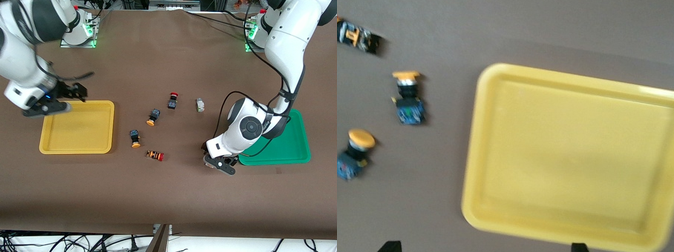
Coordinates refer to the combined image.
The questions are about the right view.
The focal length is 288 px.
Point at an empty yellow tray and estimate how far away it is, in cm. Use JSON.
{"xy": [584, 84], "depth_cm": 42.6}
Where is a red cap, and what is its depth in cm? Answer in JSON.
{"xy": [349, 32], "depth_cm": 40.6}
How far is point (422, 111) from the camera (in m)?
0.44
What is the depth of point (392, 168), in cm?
48.5
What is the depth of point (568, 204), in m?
0.48
